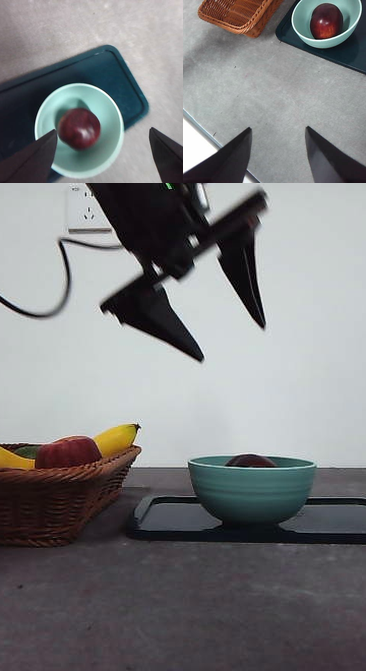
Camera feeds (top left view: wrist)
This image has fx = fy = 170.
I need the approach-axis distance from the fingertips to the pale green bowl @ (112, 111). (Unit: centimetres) 13.7 centimeters
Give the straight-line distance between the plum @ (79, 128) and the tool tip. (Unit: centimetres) 13.1 centimeters
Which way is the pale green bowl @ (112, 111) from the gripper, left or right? right
